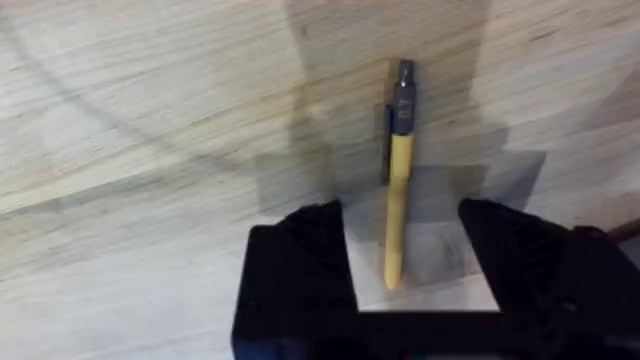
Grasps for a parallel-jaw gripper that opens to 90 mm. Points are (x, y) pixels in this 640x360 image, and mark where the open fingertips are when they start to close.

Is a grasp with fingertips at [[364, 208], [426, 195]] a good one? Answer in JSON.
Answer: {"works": true}

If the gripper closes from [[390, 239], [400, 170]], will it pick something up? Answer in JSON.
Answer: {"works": false, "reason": "too_narrow"}

